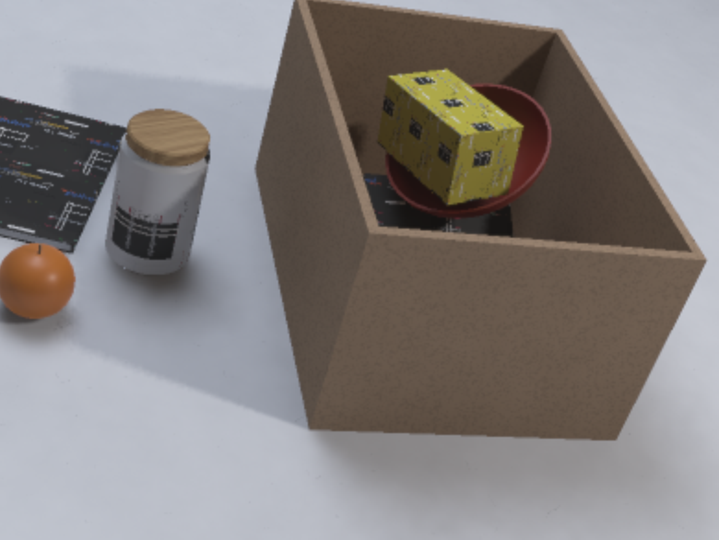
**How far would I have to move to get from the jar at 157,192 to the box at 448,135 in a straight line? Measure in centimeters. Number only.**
27.3

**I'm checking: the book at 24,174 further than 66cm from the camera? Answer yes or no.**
Yes.

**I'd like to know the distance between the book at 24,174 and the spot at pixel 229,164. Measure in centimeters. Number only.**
23.3

